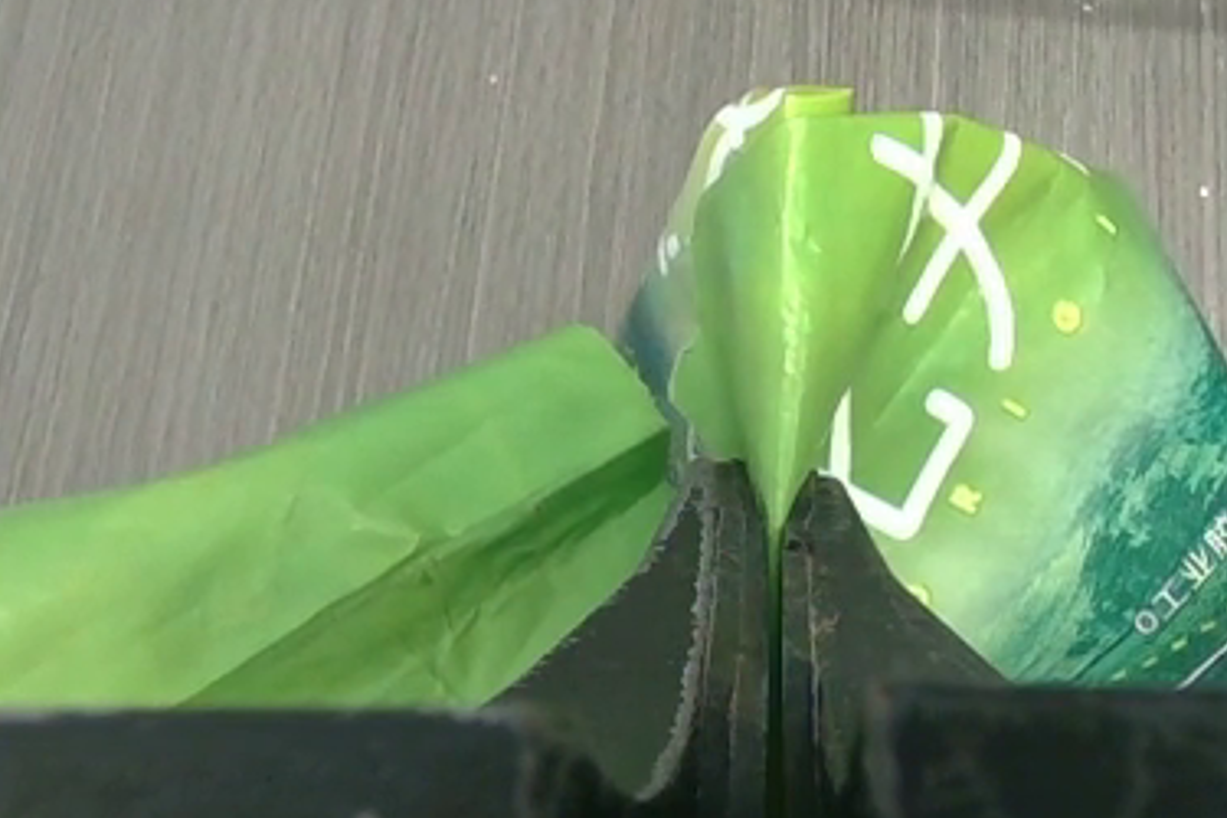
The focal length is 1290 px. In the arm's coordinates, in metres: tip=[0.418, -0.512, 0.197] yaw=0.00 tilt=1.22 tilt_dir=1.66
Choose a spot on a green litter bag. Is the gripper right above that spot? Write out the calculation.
Green litter bag: pixel (1058, 407)
Going straight down, the gripper lands at: (954, 653)
Offset right in the image ≈ 0.033 m
Offset up in the image ≈ 0.015 m
Image right, in the arm's axes = (cos(yaw), sin(yaw)) = (cos(0.00), sin(0.00)) = (1.000, 0.000)
Image up, in the arm's axes = (-sin(yaw), cos(yaw)) = (0.000, 1.000)
Move = offset right * image right + offset up * image up = 0.033 * (1.000, 0.000) + 0.015 * (0.000, 1.000) = (0.033, 0.015) m
Goal = tip + move = (0.418, -0.512) + (0.033, 0.015) = (0.451, -0.497) m
Length of the move = sqrt(0.033^2 + 0.015^2) = 0.036 m
Lined up (within 0.02 m)? 0.036 >= 0.02, so no
